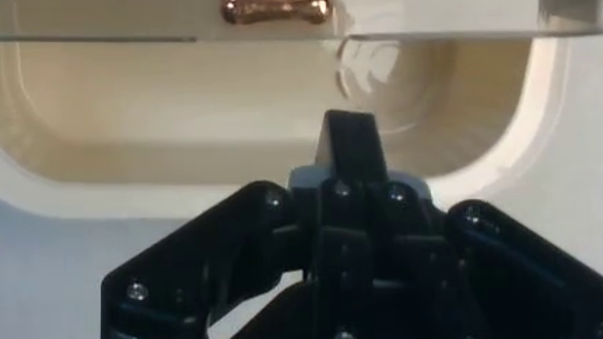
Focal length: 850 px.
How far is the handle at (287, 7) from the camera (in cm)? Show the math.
Real span ~ 4.4 cm
Endpoints: (221, 7), (332, 7)
Span in pixels = 332 - 221 = 111 px
Depth = focal length * real span / span in pixels = 850 * 4.4 / 111 = 33.7 cm
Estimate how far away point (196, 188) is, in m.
0.48
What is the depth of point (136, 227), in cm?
63.5
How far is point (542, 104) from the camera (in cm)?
47.2
